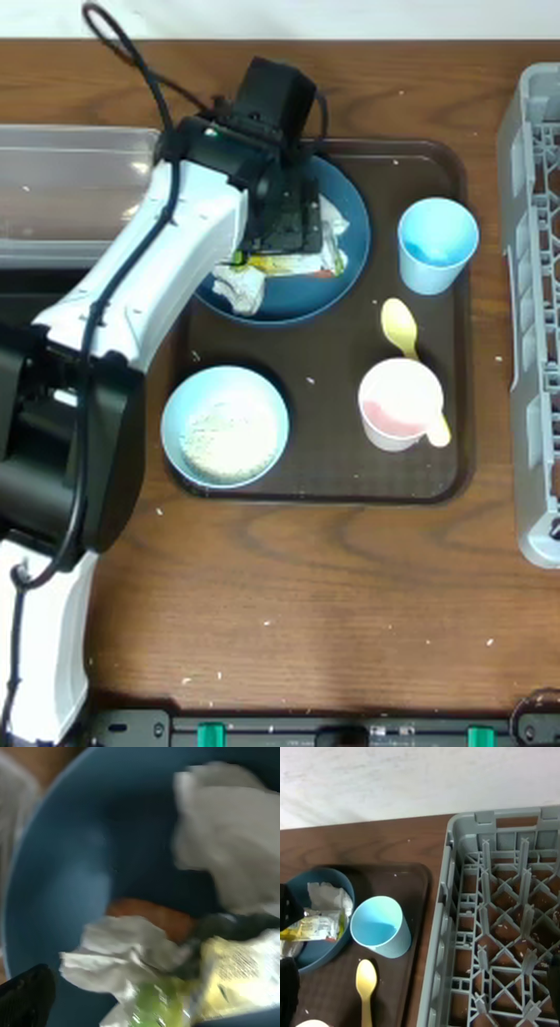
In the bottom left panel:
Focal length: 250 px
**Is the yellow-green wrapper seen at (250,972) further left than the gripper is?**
Nope

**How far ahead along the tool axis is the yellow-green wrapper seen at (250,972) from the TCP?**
~1.7 cm

